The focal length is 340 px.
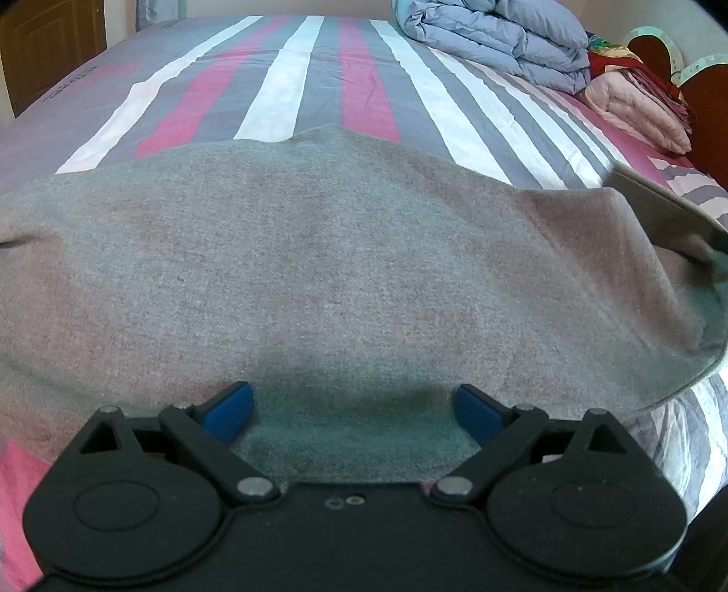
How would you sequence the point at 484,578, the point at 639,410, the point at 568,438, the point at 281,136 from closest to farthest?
the point at 484,578
the point at 568,438
the point at 639,410
the point at 281,136

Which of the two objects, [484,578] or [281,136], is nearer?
[484,578]

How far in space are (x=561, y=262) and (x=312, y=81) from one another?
37.3 centimetres

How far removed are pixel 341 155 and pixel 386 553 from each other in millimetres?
239

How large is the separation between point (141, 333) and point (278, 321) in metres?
0.07

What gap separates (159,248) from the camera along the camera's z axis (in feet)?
0.53

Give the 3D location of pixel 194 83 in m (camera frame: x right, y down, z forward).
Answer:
(-0.225, -0.314, 0.345)

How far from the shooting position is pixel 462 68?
55.0cm

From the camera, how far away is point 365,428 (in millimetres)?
137

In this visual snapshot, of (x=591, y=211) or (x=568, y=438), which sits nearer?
(x=568, y=438)

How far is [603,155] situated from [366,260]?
576 millimetres

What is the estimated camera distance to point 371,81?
394mm

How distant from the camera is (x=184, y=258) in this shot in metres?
0.16

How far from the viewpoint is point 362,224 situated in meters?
0.20

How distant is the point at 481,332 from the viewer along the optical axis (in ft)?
0.55

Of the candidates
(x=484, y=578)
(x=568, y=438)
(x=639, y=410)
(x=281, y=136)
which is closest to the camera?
(x=484, y=578)

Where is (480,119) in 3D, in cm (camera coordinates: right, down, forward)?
(16.5, -25.9, 38.1)

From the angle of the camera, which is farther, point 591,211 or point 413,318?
point 591,211

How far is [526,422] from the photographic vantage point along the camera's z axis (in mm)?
81

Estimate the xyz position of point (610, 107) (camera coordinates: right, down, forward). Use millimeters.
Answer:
(772, -622, 662)

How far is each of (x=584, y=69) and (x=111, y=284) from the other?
1.17m

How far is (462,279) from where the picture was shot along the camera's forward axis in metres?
0.19
